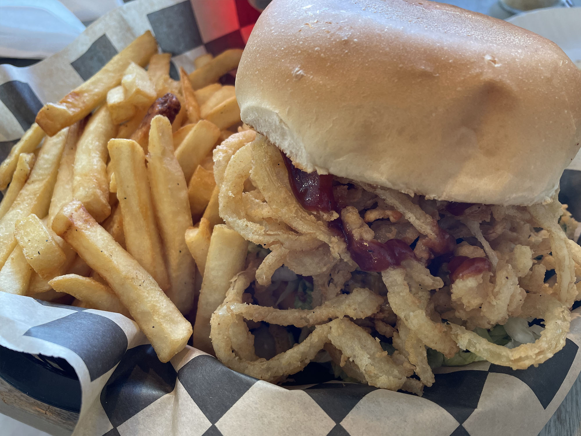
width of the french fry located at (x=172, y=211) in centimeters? Maybe 1.2 cm.
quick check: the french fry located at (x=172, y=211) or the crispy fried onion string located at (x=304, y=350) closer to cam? Closer: the crispy fried onion string
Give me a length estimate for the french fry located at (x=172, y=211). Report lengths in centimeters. 7.3 cm.
